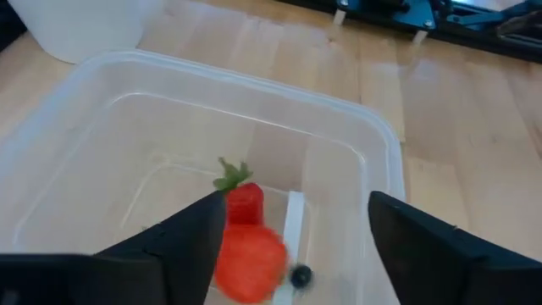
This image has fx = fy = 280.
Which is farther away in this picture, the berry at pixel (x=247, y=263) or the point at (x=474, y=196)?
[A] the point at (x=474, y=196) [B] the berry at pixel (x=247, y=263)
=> A
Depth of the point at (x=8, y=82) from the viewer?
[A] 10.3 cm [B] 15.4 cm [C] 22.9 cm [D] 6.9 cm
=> C
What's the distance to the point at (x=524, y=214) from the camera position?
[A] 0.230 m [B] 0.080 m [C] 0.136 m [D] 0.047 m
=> A
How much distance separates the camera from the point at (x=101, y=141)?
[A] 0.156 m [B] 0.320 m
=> A
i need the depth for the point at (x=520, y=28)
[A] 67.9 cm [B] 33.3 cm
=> B
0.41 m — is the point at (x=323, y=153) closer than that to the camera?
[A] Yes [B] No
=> A
